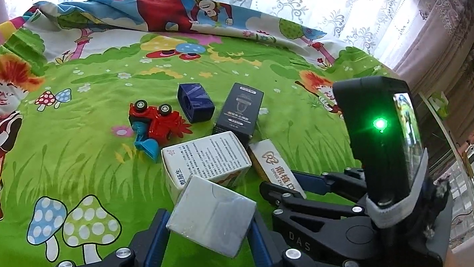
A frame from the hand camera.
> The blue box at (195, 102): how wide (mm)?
36 millimetres
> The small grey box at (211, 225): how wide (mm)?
40 millimetres
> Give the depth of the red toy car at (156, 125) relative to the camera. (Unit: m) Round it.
0.20 metres
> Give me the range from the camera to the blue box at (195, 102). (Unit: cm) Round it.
23 centimetres
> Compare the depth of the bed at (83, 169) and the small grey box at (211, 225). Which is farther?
the bed
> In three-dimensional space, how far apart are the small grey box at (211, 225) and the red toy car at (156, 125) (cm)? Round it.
13 centimetres
